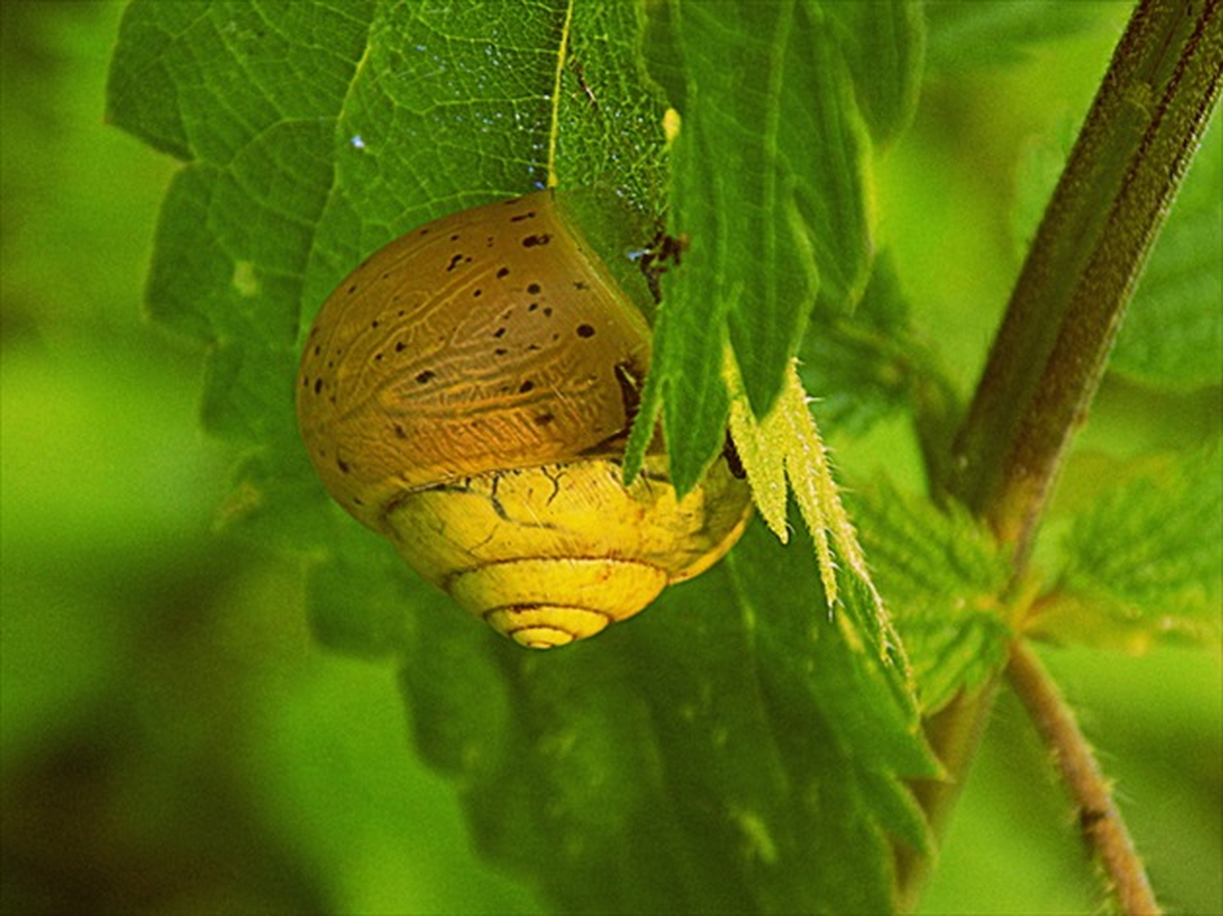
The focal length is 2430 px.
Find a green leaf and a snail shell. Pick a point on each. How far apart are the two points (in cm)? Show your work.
Green leaf: pixel (936, 588), depth ≈ 11.8 cm
Snail shell: pixel (503, 425), depth ≈ 10.1 cm
Offset in the image plane ≈ 2.2 cm
Depth offset = 11.8 - 10.1 = 1.7 cm
Straight-line distance = sqrt(offset in the image plane^2 + depth offset^2) = sqrt(2.2^2 + 1.7^2) = 2.8 cm
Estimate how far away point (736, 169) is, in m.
0.092
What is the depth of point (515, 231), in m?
0.101
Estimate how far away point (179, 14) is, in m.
0.109
